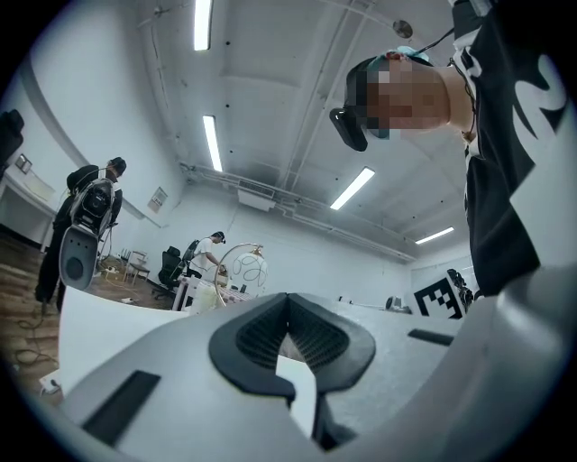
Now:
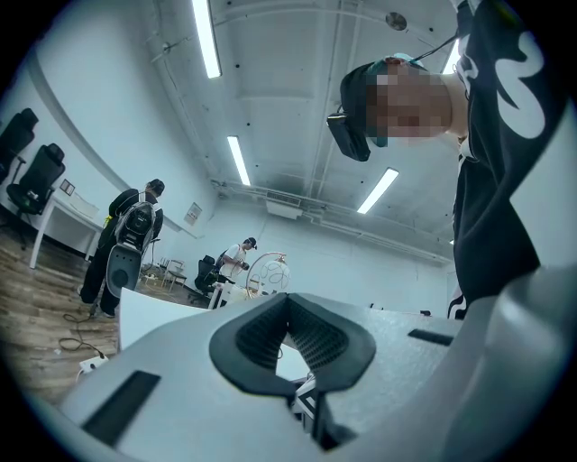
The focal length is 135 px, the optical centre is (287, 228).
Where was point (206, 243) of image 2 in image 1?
[170, 233]
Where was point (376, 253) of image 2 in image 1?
[345, 248]
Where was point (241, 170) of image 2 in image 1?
[213, 154]
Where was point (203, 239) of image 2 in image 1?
[167, 229]
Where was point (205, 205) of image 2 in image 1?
[171, 190]
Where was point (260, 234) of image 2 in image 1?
[229, 225]
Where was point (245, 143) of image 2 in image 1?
[222, 125]
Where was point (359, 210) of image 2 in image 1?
[332, 206]
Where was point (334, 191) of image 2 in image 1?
[308, 186]
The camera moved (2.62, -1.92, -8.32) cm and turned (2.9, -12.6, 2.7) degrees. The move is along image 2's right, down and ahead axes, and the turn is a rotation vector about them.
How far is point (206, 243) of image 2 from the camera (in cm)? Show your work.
Match in image 1: (170, 233)
Lens distortion: too large to triangulate
Depth ~ 360.5 cm
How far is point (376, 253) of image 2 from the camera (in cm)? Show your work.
Match in image 1: (345, 248)
Lens distortion: too large to triangulate
Depth ~ 345.1 cm
